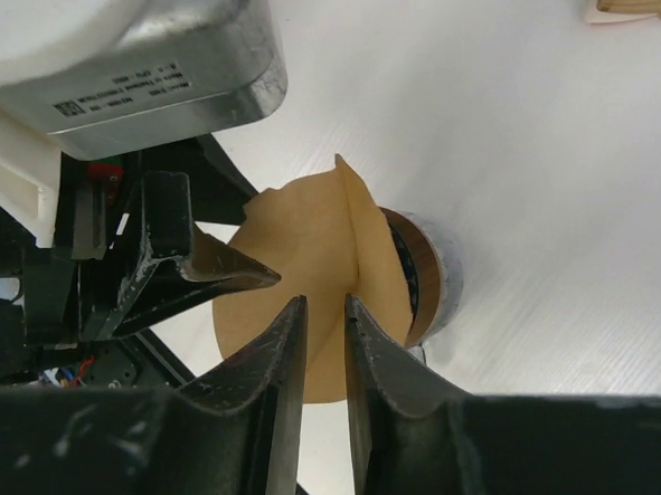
What's the distance to the surface at (436, 311) from the camera position in cm? Depth: 26.6 cm.
What's the camera's distance to the surface at (53, 74) in cm? 7.3 cm or so.
Tell me the distance from the viewpoint to the surface at (86, 418). I need it in cm. Approximately 3.3 cm.
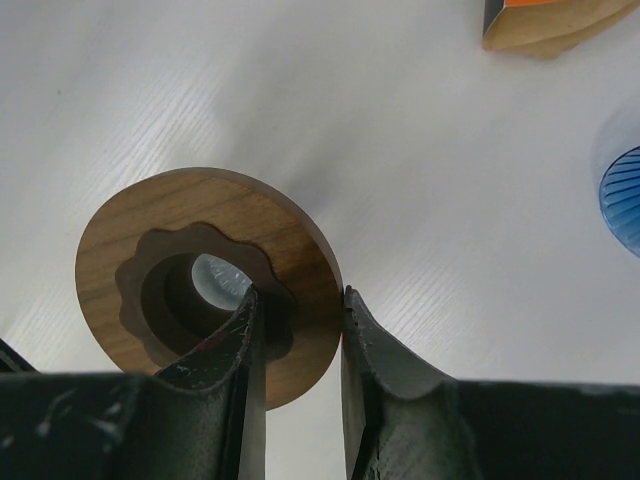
What's the distance to the surface at (624, 396) from the camera position in cm? Depth: 3.3 cm.
What's the camera's distance to the surface at (533, 317) in cm? 30.3 cm or so.
Tell me the distance from the viewpoint to the surface at (294, 27). I need it in cm. Approximately 29.5 cm.
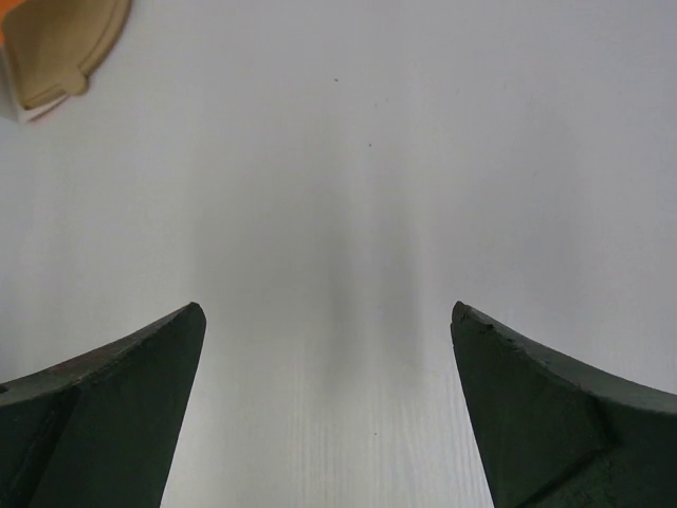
What's the distance to the surface at (535, 51) from the camera position in cm? Depth: 29.4 cm.
What's the camera's distance to the surface at (642, 194) in cm? 26.8 cm or so.
Tell me the distance from the viewpoint to the surface at (161, 116). I need it in cm. Approximately 32.9 cm.
